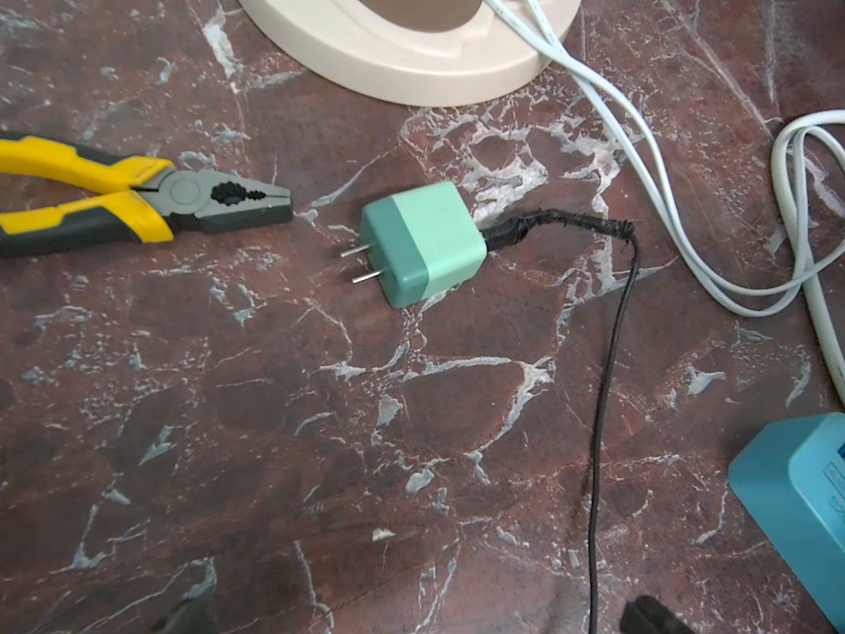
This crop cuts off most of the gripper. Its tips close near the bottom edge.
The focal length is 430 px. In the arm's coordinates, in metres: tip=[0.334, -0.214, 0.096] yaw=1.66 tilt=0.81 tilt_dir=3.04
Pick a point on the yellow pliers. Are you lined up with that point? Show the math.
Yellow pliers: at (8, 154)
Going straight down, the gripper lands at: (375, 573)
Offset right in the picture ≈ -0.157 m
Offset up in the picture ≈ 0.154 m
Picture right, in the arm's axes = (cos(yaw), sin(yaw)) = (cos(1.66), sin(1.66)) = (-0.089, 0.996)
Picture up, in the arm's axes = (-sin(yaw), cos(yaw)) = (-0.996, -0.089)
Move = offset right * picture right + offset up * picture up = -0.157 * (-0.089, 0.996) + 0.154 * (-0.996, -0.089) = (-0.139, -0.170) m
Goal = tip + move = (0.334, -0.214) + (-0.139, -0.170) = (0.195, -0.384) m
Distance to move = sqrt((-0.139)^2 + (-0.170)^2) = 0.220 m
Lined up (within 0.02 m)? 0.220 >= 0.02, so no
